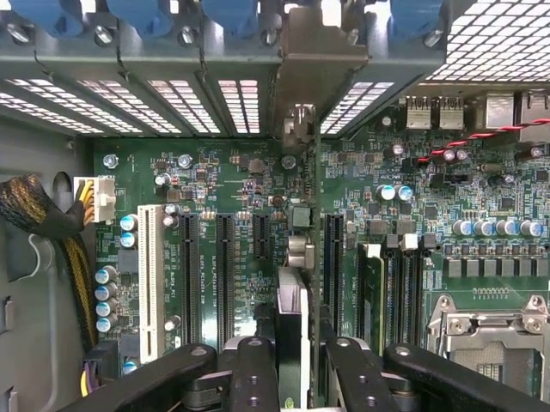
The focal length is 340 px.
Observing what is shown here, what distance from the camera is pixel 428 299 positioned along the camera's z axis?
19.8 centimetres

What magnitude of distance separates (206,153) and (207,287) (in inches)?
3.00

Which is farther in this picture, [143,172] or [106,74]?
[143,172]

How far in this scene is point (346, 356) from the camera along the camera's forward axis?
97 millimetres

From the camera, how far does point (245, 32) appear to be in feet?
0.262

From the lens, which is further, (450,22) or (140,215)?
(140,215)

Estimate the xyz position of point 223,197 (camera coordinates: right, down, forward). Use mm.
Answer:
(-29, -7, 192)

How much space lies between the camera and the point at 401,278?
0.193m

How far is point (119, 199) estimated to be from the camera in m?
0.190

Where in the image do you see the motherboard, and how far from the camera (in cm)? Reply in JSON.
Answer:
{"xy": [215, 180], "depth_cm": 19.2}

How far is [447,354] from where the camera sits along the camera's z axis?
0.645ft

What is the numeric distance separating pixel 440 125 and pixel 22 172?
0.664ft

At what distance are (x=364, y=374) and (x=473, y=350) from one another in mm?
150

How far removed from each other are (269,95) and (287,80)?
1.7cm

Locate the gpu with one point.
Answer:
(292,291)

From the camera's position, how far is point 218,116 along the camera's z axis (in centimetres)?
14.2

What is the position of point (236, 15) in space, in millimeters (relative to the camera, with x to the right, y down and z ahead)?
(-8, -43, 74)

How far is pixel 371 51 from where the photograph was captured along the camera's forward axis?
0.277 feet
